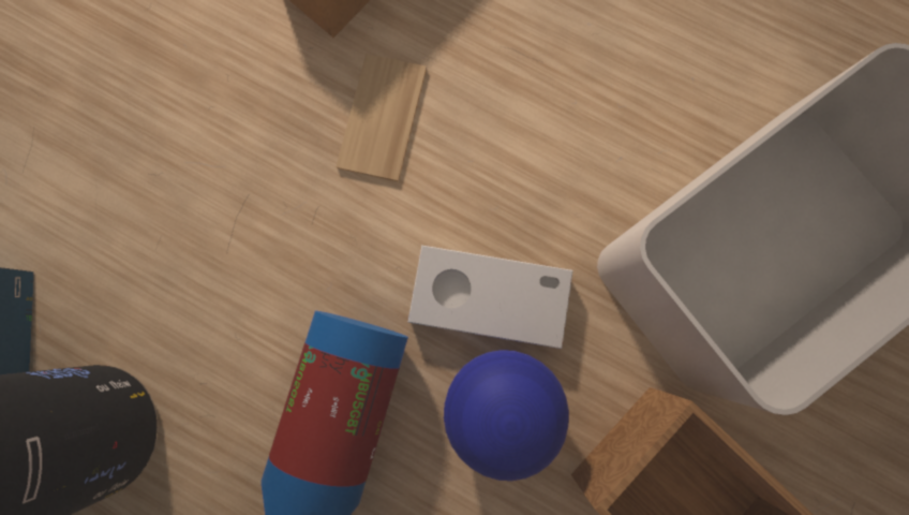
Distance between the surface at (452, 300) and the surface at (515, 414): 2.9 inches
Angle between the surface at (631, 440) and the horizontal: 90°
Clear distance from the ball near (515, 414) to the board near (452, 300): 0.3 inches
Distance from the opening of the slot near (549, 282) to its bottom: 0.2 inches
